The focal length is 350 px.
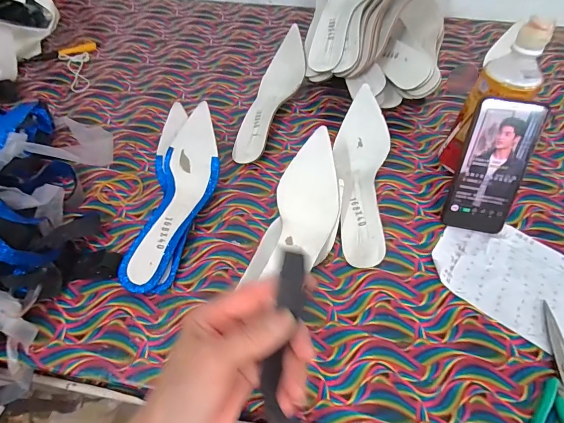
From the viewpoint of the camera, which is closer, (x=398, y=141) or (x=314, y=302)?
(x=314, y=302)

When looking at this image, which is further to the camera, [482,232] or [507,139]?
[482,232]

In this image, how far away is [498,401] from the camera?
357mm

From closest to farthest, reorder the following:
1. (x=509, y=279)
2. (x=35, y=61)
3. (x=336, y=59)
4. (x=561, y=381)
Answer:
(x=561, y=381) → (x=509, y=279) → (x=336, y=59) → (x=35, y=61)

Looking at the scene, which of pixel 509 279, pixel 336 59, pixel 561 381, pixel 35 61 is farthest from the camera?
pixel 35 61

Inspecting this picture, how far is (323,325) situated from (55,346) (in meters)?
0.303

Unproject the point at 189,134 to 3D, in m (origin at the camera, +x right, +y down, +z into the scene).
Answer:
(-0.129, -0.108, 0.484)

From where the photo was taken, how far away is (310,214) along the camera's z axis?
0.428 meters

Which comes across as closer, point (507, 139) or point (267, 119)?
point (507, 139)

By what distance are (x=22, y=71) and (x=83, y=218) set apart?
41.2 cm

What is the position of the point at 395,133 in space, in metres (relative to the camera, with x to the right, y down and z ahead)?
(0.182, -0.125, 0.555)

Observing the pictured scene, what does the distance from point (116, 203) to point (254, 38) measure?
44.1 centimetres

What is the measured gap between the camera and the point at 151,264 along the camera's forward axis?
42.0 cm

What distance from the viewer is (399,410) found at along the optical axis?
1.160ft

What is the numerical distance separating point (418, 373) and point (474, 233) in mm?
201

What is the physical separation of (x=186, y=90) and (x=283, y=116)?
0.616 feet

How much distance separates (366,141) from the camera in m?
0.504

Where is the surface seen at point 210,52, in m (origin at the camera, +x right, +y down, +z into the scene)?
(-0.141, -0.310, 0.678)

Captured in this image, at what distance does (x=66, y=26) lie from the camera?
73.6cm

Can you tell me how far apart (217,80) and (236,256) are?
1.177ft

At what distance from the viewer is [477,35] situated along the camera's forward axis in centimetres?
69.5

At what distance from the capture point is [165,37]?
0.715 m

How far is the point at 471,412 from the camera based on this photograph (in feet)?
1.153
